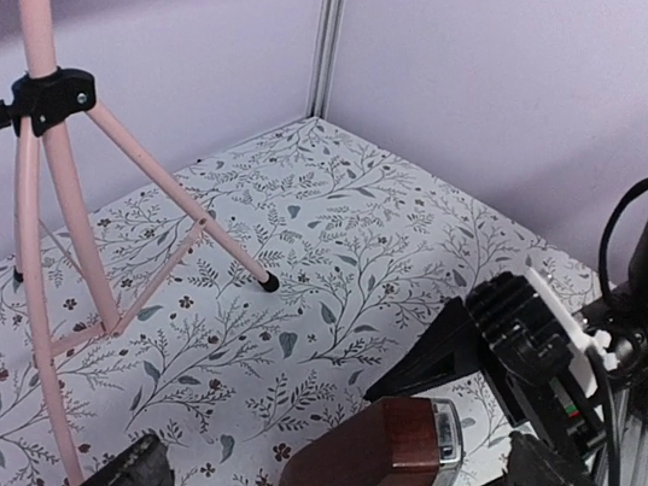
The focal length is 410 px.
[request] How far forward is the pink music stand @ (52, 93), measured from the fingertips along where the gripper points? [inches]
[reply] 5.8in
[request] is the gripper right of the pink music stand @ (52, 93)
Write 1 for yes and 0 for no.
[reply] 1
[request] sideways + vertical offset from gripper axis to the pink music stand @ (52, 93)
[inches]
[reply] 6.6in left and 3.6in up
